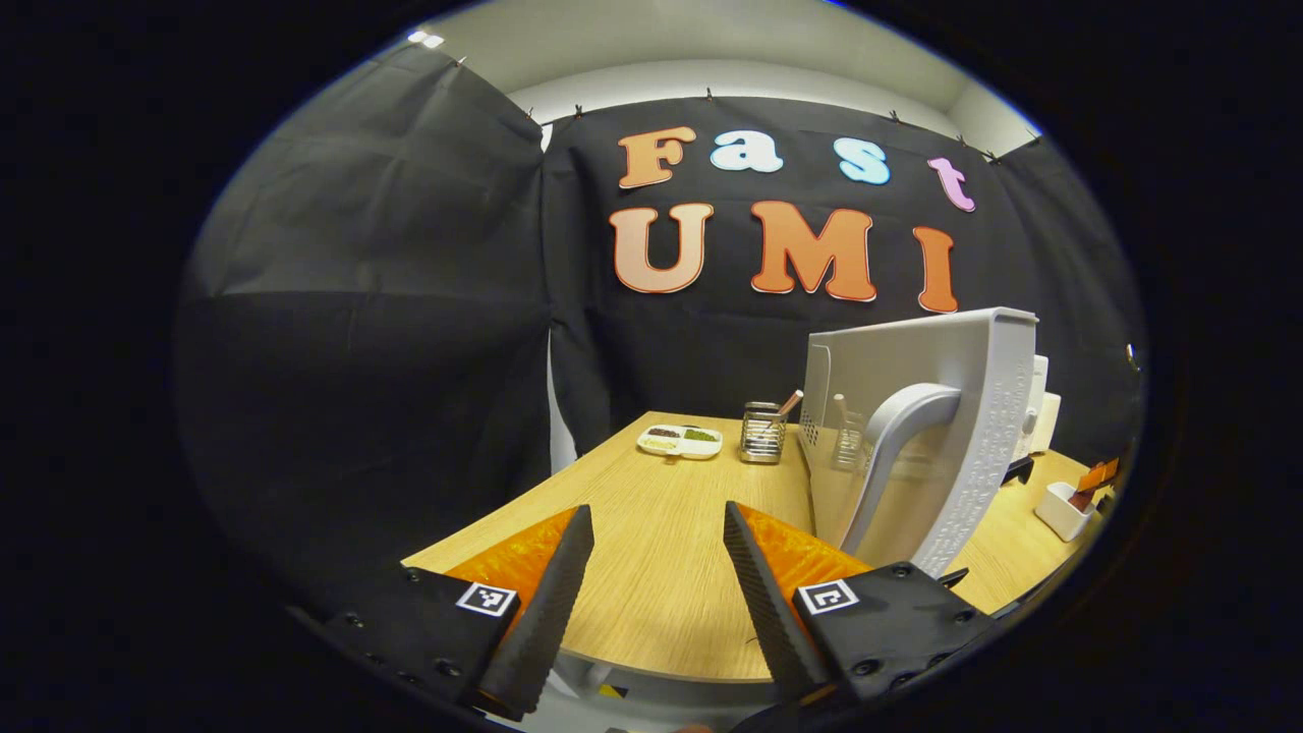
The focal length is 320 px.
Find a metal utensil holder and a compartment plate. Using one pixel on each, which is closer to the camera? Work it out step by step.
Metal utensil holder: pixel (763, 433), depth ≈ 57.3 cm
Compartment plate: pixel (680, 441), depth ≈ 64.9 cm
Compare the depths: 57.3 < 64.9
Closer: metal utensil holder
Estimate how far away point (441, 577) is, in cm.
6.3
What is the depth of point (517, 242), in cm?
87.3
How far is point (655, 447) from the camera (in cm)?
60.7
